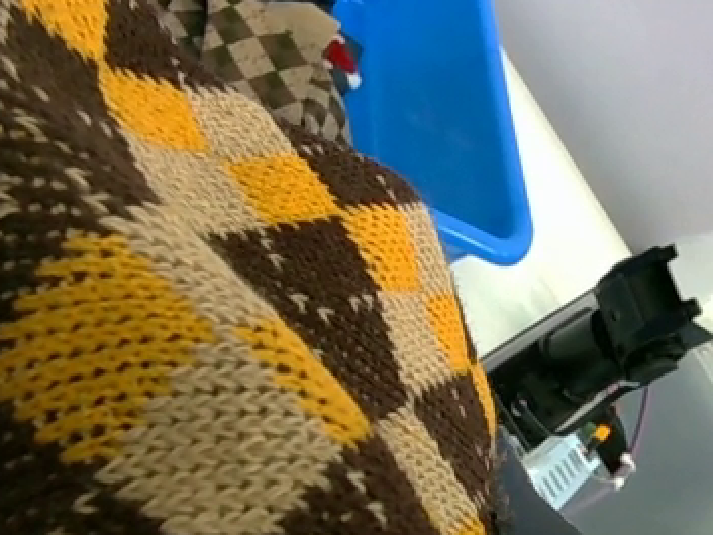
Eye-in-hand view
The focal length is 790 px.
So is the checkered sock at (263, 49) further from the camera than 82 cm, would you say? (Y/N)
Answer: N
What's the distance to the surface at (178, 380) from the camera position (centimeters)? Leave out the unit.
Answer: 6.4
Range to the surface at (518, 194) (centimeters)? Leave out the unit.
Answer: 53.3
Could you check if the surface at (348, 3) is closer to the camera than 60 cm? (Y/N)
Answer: N
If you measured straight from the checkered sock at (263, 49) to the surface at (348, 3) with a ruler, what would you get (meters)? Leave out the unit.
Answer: 0.220
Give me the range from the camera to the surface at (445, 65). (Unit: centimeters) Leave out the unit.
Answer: 63.9
